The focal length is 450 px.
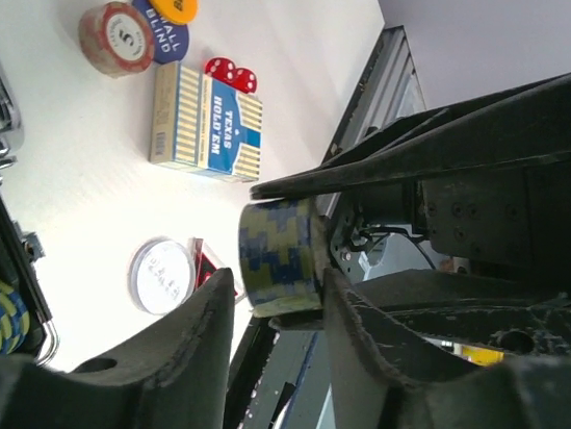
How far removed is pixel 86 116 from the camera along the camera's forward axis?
254 millimetres

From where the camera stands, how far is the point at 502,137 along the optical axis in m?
0.126

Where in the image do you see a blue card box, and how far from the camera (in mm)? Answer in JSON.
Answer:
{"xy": [208, 122], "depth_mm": 307}

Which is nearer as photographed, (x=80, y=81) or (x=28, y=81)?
(x=28, y=81)

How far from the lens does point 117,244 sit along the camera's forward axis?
10.62 inches

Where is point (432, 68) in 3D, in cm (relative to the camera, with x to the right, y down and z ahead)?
(23.8, -23.7, 73.0)

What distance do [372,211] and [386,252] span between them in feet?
0.453

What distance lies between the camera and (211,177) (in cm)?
33.5

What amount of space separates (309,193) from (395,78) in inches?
22.64

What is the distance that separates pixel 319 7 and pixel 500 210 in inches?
15.41

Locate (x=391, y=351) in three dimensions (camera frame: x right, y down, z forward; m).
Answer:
(0.019, 0.024, 0.078)

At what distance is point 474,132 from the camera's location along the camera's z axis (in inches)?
5.09

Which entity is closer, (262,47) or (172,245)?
(172,245)

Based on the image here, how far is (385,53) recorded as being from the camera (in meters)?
0.646

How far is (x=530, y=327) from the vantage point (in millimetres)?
131

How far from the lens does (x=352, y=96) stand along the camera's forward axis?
54.6 centimetres

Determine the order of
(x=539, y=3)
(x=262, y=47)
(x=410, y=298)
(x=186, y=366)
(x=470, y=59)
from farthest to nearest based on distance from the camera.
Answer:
(x=470, y=59) → (x=539, y=3) → (x=262, y=47) → (x=410, y=298) → (x=186, y=366)

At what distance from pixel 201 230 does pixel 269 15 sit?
21.2 cm
